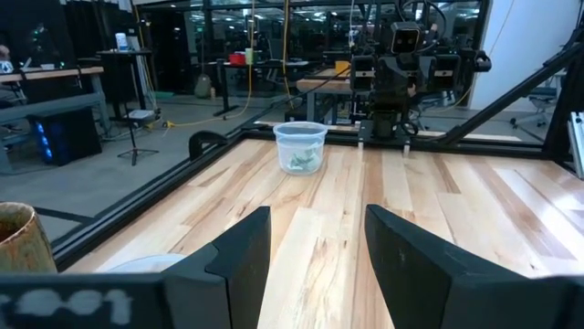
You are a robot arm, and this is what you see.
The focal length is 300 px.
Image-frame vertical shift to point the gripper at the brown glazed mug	Down.
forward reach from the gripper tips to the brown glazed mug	0.088 meters.
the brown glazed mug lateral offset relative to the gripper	Left: 0.211 meters.
